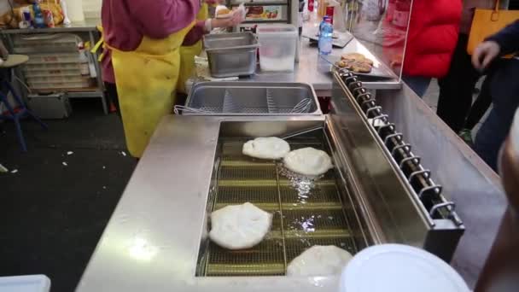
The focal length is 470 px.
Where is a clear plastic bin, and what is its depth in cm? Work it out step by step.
Location: (277, 47)
Edges: (277, 24), (277, 70)
Size in the image = 70 − 24 = 46 px
Real size ≈ 22.1 cm
Depth = focal length × real size ÷ size in the image = 470 × 22.1 ÷ 46 = 225.8 cm
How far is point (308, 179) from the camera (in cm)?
154.8
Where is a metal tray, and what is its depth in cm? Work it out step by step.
Location: (253, 98)
Edges: (188, 98), (316, 98)
Size in the image = 316 − 188 = 128 px
Real size ≈ 54.7 cm
Depth = focal length × real size ÷ size in the image = 470 × 54.7 ÷ 128 = 200.9 cm
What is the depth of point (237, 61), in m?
2.13
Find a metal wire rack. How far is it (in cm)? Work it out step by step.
Location: (285, 208)
Edges: (210, 208), (358, 224)
Size in the image = √((358 − 210)² + (224 − 208)²) = 149 px
Real size ≈ 45.4 cm
Depth = focal length × real size ÷ size in the image = 470 × 45.4 ÷ 149 = 143.2 cm
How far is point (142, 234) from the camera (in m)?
1.23
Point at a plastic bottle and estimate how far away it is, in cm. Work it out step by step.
Location: (326, 37)
Edges: (324, 54), (329, 18)
Size in the image = √((329 − 324)² + (54 − 18)²) = 36 px
Real size ≈ 19.0 cm
Depth = focal length × real size ÷ size in the image = 470 × 19.0 ÷ 36 = 248.1 cm
